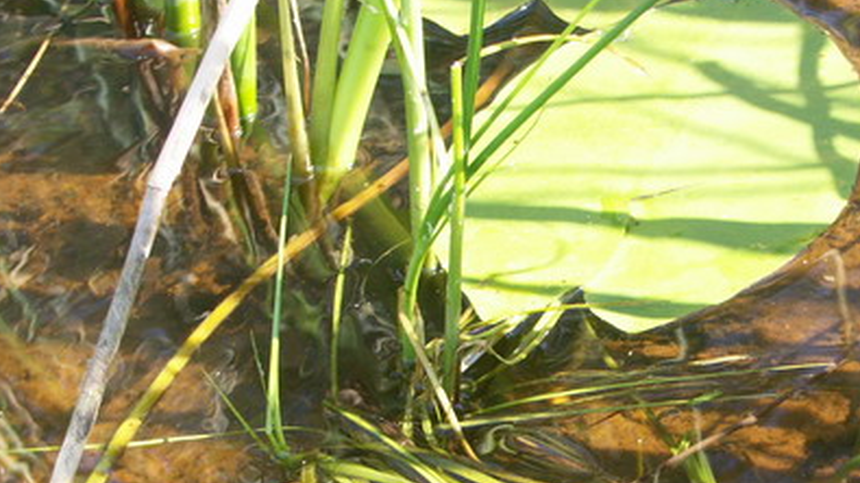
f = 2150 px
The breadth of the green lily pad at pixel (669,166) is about 6 in.
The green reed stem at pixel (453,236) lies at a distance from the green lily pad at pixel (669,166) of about 7 in.
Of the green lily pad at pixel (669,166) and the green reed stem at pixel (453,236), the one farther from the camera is the green lily pad.
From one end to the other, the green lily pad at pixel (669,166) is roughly 9 in.
